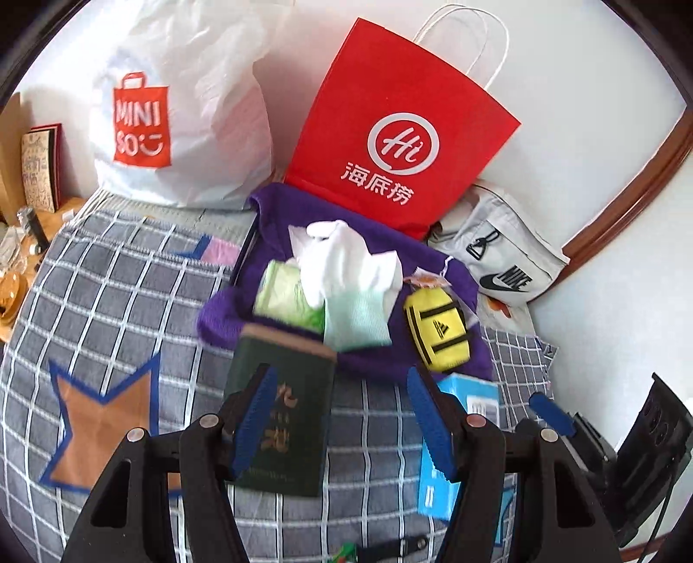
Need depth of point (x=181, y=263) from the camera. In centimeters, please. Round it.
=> 25 centimeters.
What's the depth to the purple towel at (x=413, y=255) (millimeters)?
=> 394 millimeters.
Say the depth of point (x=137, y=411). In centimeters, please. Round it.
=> 16 centimeters.
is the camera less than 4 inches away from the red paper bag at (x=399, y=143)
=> No.
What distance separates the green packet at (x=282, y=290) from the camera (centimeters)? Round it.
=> 24 centimeters.
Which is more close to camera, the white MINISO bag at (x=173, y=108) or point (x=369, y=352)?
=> The white MINISO bag at (x=173, y=108).
